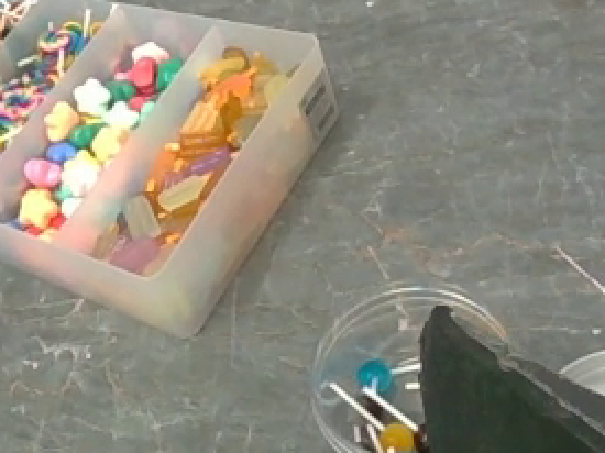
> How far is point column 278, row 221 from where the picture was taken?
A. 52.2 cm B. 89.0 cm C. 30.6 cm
A. 52.2 cm
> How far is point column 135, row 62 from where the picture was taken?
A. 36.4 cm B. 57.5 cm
B. 57.5 cm
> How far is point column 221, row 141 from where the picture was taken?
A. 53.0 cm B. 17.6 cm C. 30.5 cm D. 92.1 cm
A. 53.0 cm
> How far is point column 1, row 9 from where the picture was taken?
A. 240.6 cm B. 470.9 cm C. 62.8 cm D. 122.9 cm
C. 62.8 cm
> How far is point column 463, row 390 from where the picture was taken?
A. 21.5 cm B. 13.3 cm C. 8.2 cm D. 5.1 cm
B. 13.3 cm
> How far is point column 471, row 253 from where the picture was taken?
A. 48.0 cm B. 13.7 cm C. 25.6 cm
A. 48.0 cm
